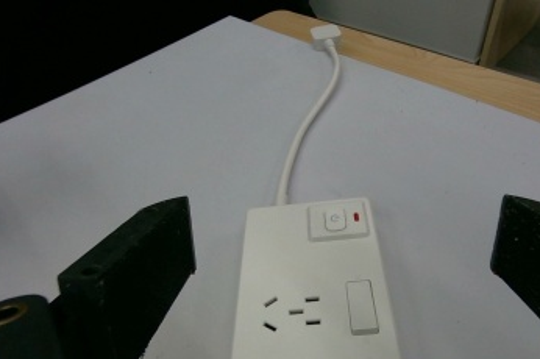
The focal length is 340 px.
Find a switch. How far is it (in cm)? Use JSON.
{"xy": [358, 287], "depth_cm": 18.7}
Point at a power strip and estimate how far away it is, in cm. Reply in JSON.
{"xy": [314, 320], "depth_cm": 17.9}
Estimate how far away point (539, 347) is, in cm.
18.0
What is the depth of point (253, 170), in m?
0.30
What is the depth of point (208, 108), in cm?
37.1
